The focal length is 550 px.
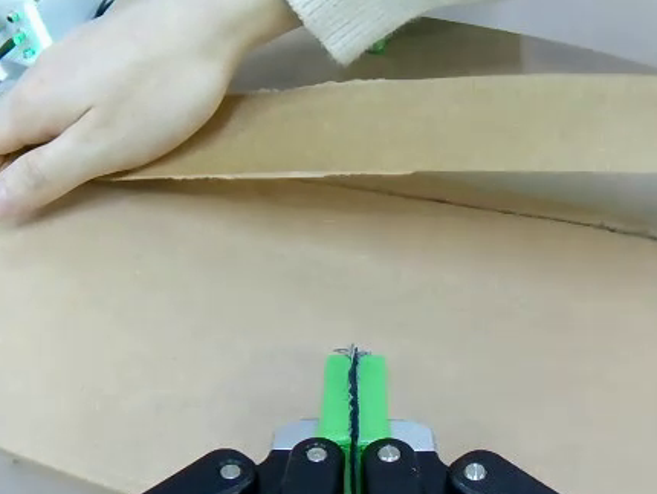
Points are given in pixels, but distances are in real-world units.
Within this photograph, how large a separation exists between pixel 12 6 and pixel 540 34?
586mm

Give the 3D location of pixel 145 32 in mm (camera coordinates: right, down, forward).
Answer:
(-76, -89, 210)

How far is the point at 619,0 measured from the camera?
1.593ft

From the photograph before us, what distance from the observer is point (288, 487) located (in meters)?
0.092

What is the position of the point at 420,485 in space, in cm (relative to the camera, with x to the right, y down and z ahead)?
(1.7, 4.3, 9.3)

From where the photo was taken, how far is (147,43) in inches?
8.26

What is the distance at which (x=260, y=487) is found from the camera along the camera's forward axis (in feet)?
0.318

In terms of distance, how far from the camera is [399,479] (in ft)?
0.311

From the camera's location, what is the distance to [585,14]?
461 mm

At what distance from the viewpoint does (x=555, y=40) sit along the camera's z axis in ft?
1.409

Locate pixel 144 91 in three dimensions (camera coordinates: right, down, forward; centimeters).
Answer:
(-7.6, -6.4, 21.5)

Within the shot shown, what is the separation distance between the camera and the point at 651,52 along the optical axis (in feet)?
1.430

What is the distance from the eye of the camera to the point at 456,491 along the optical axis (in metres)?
0.093
